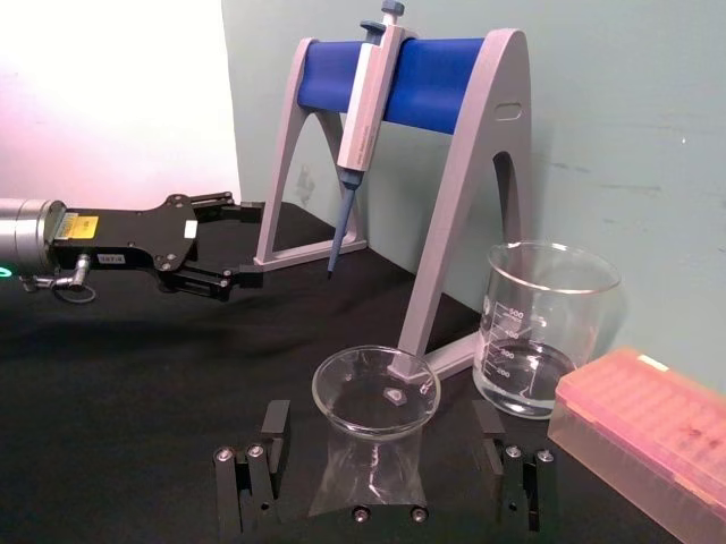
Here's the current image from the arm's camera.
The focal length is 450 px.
**Question:** Does the camera see the point at (388, 213) at a greater distance than the point at (669, 102)? True or false?
**Answer:** true

**Question:** How distant is the point at (669, 102) from the point at (447, 103)?
**Answer:** approximately 15.0 cm

**Question:** Say which is nearer to the lens: the point at (241, 207) or the point at (675, 260).
**Answer:** the point at (675, 260)

**Question:** Report the depth value at the point at (506, 266).
**Answer:** approximately 37.0 cm

**Question:** what is distance of the point at (94, 404) to the camera
**Answer:** approximately 35.1 cm

**Question:** What is the distance between the camera and the point at (447, 103)?
**Answer:** approximately 33.6 cm

**Question:** Could you work out the distance between the point at (94, 404) and the point at (388, 213)?
**Answer:** approximately 40.4 cm

